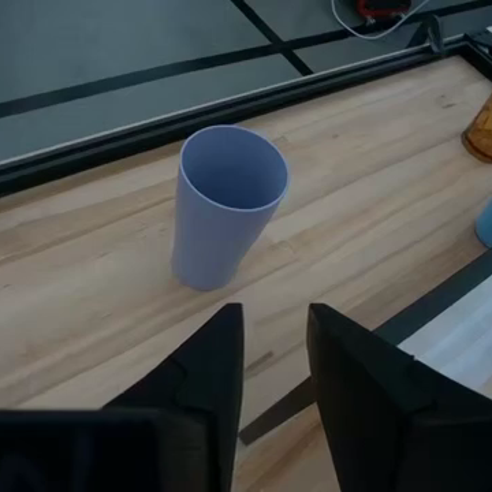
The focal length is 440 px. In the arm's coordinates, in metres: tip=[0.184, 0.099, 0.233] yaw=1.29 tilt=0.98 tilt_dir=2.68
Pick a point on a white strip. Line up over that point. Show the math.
White strip: pixel (474, 336)
Spot straight below the gripper: (164, 476)
Gap right in the picture ≈ 0.153 m
Gap up in the picture ≈ 0.055 m
Picture right, in the arm's axes = (cos(yaw), sin(yaw)) = (cos(1.29), sin(1.29)) = (0.277, 0.961)
Picture up, in the arm's axes = (-sin(yaw), cos(yaw)) = (-0.961, 0.277)
Move = gap right · picture right + gap up · picture up = 0.153 · (0.277, 0.961) + 0.055 · (-0.961, 0.277) = (-0.010, 0.162) m
New position = tip + move = (0.184, 0.099) + (-0.010, 0.162) = (0.174, 0.261) m
Distance to move = √((-0.010)² + 0.162²) = 0.162 m
Lined up before the move (within 0.02 m)? 0.162 ≥ 0.02, so no
